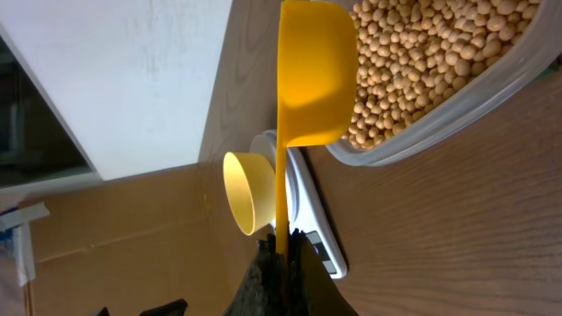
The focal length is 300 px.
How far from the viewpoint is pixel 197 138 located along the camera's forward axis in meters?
1.003

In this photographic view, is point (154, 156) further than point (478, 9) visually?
Yes

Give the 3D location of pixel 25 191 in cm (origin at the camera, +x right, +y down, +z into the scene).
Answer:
(-86.6, 11.4, 99.0)

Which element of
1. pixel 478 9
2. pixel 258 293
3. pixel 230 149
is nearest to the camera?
pixel 258 293

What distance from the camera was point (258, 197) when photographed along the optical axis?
36.9cm

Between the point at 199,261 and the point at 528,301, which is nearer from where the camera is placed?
the point at 528,301

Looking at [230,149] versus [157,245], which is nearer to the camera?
[230,149]

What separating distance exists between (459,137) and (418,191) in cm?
5.9

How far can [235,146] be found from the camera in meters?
0.677

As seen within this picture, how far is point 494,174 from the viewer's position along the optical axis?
18.7 cm

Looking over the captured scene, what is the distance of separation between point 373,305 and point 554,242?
203 mm

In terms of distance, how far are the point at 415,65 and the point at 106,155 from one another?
98.4cm

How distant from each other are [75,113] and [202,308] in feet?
2.485

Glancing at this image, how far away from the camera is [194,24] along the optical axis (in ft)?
1.802

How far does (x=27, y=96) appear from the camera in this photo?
0.696 metres

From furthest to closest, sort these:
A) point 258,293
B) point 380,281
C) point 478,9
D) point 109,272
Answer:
point 109,272 → point 380,281 → point 478,9 → point 258,293

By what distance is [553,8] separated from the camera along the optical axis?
0.313ft

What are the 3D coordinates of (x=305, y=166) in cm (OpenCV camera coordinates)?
(3.2, 1.1, 38.6)

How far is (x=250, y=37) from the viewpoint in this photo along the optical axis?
483 millimetres

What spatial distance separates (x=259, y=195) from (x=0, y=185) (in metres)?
1.097

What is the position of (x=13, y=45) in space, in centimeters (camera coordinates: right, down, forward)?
(-44.3, -18.7, 48.1)

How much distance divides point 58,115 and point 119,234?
1.713 feet

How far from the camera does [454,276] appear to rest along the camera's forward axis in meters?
0.227
